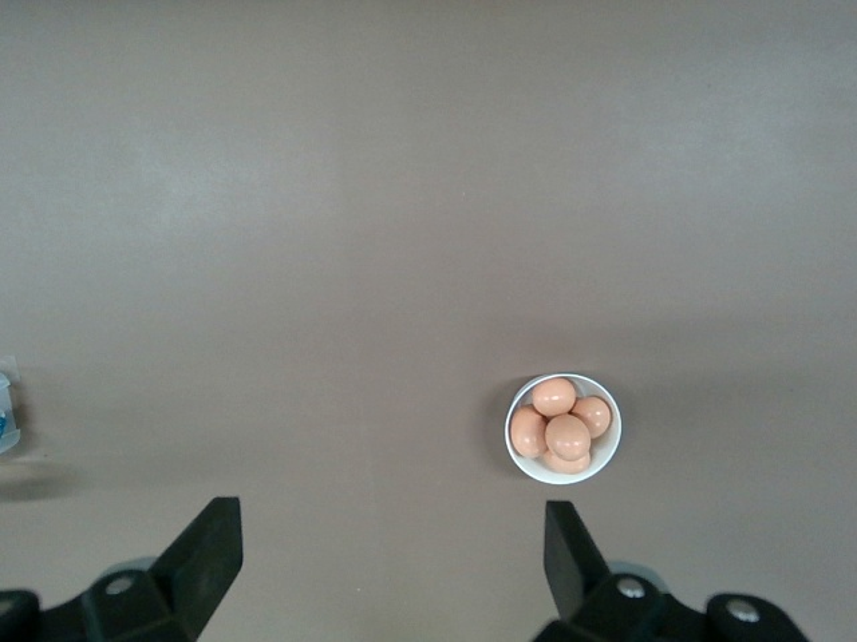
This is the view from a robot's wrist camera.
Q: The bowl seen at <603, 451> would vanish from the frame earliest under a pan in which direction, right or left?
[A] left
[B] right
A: A
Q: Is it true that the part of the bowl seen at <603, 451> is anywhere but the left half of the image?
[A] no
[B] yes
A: B
